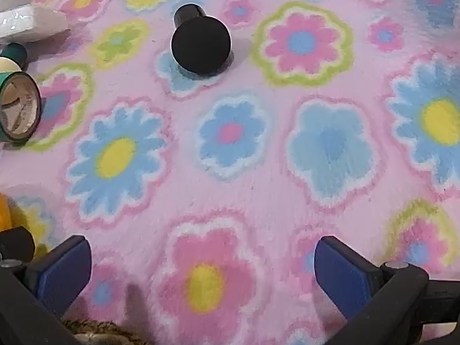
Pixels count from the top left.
<question>Filling the blank in 'the green tape roll seen at (x=10, y=99) is to the ___ of the black round-headed knob seen at (x=202, y=44)', which word makes it true, right or left?</question>
<answer>left</answer>
<question>If you faced the camera, which of your ears, left or right, would be farther from the green tape roll seen at (x=10, y=99)?</question>
<answer>left</answer>
